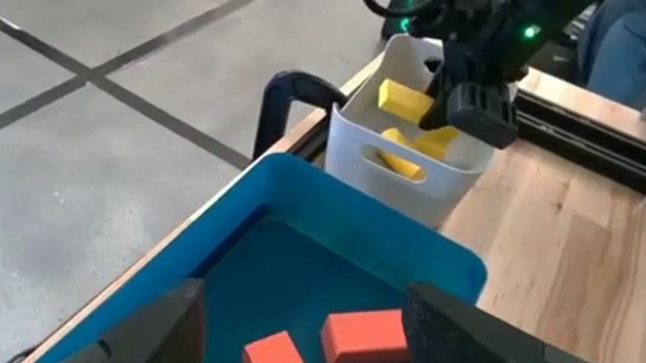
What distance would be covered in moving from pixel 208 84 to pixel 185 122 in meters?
0.27

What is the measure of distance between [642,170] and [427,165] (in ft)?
1.03

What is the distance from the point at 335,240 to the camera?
40.8 cm

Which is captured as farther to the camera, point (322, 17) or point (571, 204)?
point (322, 17)

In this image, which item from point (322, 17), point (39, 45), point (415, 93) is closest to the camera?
point (415, 93)

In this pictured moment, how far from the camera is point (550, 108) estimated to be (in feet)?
2.06

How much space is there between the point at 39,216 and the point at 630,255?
1.43 meters

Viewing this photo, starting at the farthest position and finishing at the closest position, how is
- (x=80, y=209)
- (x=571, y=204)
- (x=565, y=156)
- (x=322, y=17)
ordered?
(x=322, y=17) > (x=80, y=209) > (x=565, y=156) > (x=571, y=204)

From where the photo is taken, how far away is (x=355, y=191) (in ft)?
1.23

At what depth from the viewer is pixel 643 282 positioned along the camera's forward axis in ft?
1.53

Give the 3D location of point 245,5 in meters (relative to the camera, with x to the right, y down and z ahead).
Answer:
(-0.415, -0.925, 2.607)

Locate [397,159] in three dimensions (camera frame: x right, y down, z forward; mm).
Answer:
(61, -17, 423)

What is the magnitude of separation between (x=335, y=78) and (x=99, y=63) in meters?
1.01

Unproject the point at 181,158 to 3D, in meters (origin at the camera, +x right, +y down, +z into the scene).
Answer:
(-0.494, -0.080, 1.656)

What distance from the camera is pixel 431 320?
3.62 inches

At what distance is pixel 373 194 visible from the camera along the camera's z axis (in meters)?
0.45

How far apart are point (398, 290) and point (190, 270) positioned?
0.17 meters

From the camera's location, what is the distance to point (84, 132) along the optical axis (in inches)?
65.23

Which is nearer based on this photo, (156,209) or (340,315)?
(340,315)

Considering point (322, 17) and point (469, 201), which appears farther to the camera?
point (322, 17)

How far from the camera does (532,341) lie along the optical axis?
78mm

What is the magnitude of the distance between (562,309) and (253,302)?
26.0 centimetres

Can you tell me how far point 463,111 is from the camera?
14.44 inches
